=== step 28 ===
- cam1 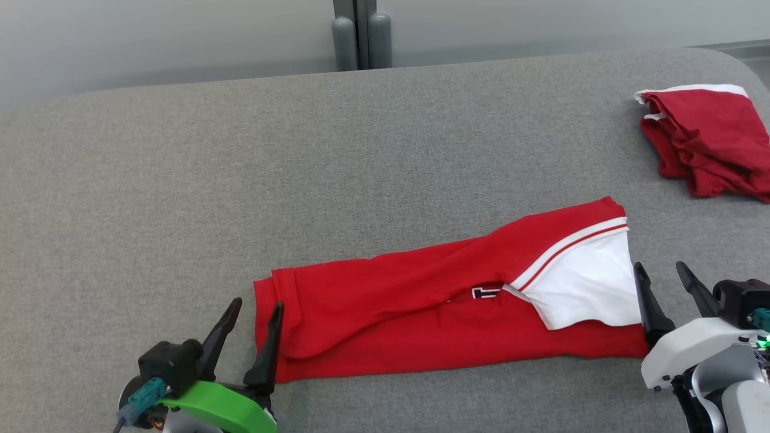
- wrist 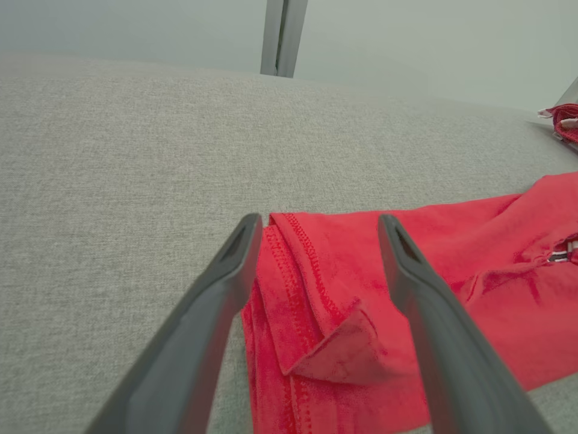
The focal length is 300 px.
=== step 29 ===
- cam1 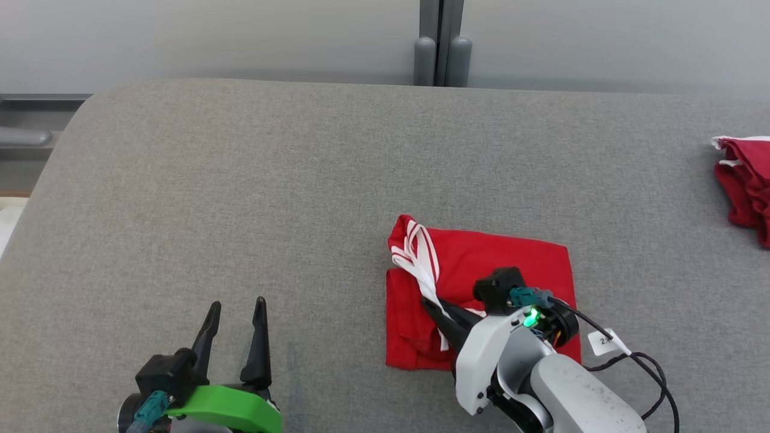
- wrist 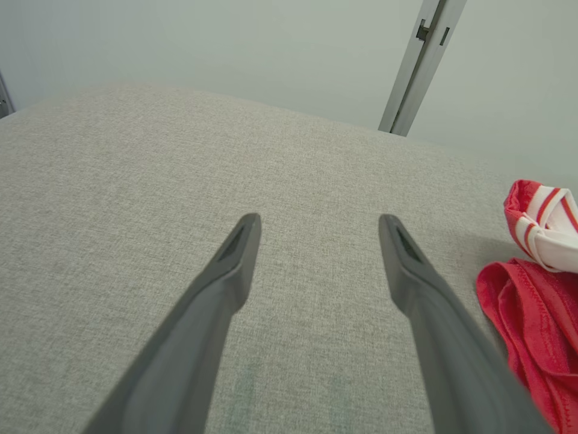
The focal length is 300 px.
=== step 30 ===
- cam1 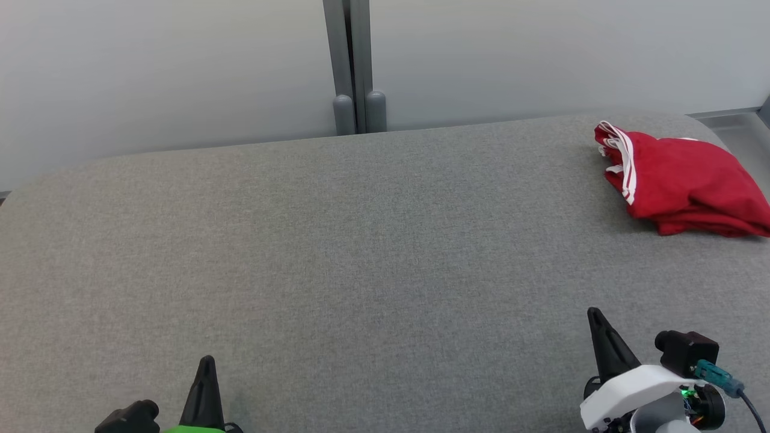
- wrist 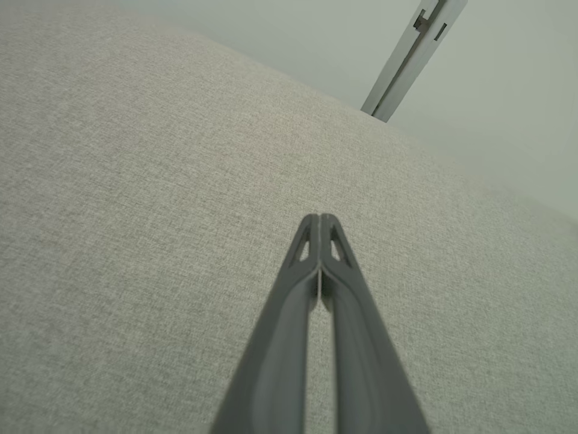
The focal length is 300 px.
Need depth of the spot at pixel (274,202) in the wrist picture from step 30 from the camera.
The spot at pixel (274,202) in the wrist picture from step 30 sits about 8.5 inches away.

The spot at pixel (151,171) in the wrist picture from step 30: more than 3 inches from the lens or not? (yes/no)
Yes.

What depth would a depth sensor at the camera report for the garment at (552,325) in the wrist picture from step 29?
Depth: 6.5 inches.

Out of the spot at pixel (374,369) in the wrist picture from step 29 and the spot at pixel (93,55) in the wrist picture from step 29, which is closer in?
The spot at pixel (374,369) in the wrist picture from step 29 is nearer.

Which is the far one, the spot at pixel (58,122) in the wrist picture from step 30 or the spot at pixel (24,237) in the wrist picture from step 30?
The spot at pixel (58,122) in the wrist picture from step 30 is further away.

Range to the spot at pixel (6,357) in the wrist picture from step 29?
Somewhere near 5.9 inches.

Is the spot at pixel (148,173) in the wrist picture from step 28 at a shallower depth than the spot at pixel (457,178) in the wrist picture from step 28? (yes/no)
Yes.

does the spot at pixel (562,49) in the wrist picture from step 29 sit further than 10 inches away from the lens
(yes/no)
Yes.

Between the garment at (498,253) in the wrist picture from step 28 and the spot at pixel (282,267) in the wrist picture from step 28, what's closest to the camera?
The spot at pixel (282,267) in the wrist picture from step 28, by the look of it.

